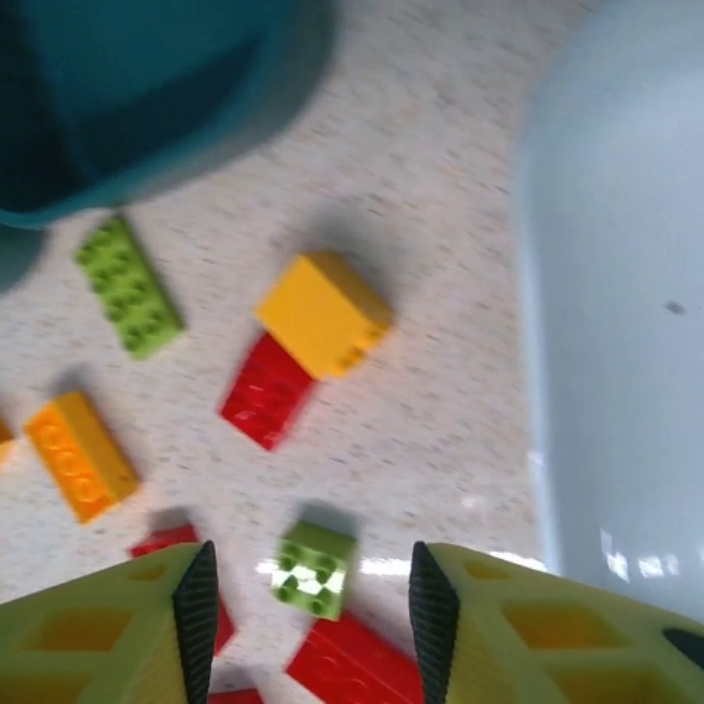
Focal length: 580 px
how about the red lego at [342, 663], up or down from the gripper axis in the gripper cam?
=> Down
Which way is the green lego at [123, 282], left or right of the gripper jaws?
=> Left
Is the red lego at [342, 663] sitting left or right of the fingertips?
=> Right
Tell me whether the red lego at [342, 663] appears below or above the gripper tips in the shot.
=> Below
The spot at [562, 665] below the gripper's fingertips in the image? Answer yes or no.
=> Yes
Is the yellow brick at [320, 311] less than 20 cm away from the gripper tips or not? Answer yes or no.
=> Yes
